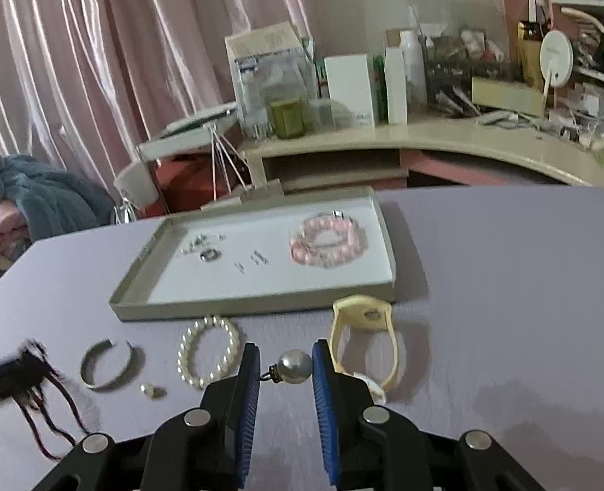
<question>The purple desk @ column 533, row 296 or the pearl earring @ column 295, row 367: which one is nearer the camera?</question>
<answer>pearl earring</answer>
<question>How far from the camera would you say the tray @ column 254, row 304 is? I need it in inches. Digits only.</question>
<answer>11.7</answer>
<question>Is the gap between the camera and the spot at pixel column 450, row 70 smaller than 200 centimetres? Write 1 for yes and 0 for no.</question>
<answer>1</answer>
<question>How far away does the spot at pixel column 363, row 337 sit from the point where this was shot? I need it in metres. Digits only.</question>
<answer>0.266</answer>
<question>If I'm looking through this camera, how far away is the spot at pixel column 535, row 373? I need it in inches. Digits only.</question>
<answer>7.9</answer>
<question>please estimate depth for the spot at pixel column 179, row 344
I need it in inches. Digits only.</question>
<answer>11.5</answer>
